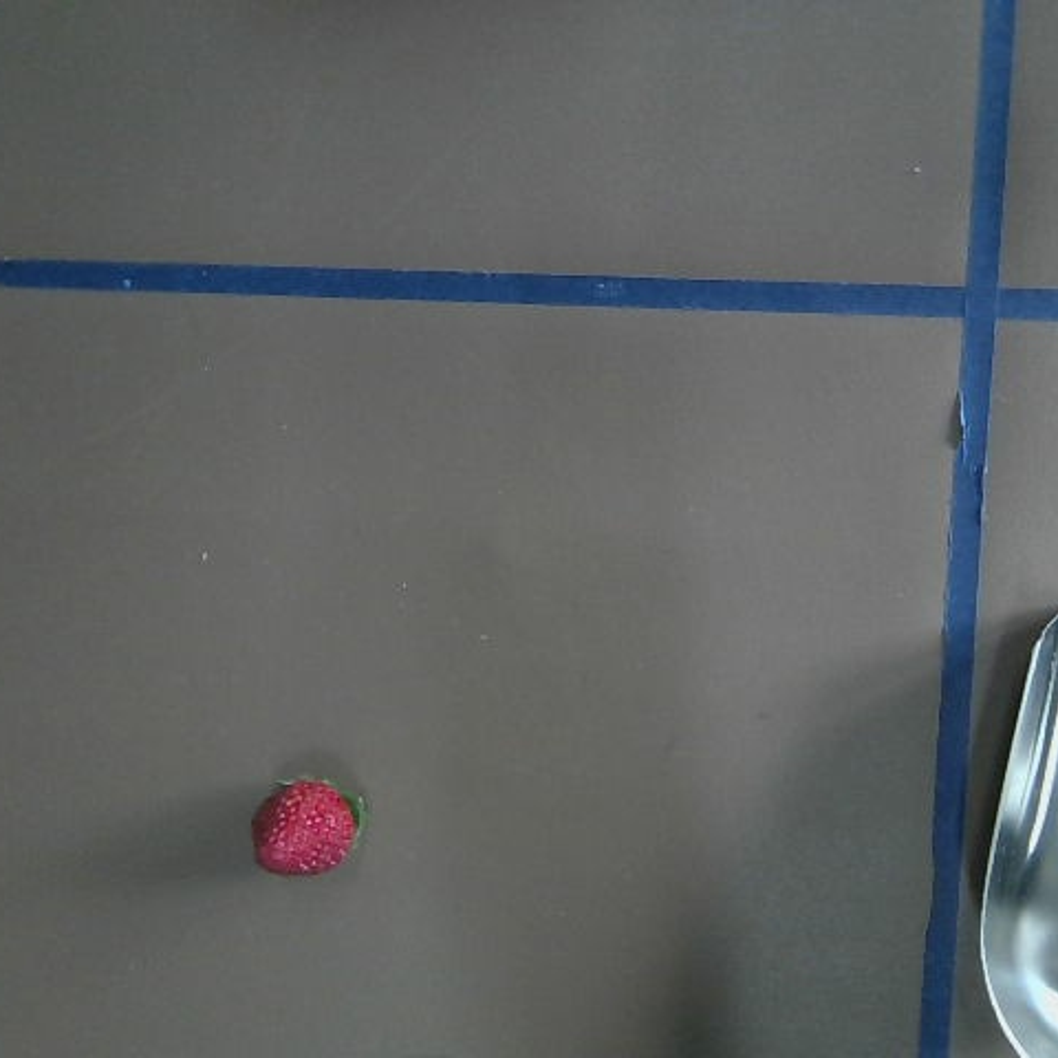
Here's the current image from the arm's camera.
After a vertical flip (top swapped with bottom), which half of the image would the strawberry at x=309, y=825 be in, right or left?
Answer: Left.
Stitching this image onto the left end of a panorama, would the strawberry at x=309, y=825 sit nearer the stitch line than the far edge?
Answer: No.
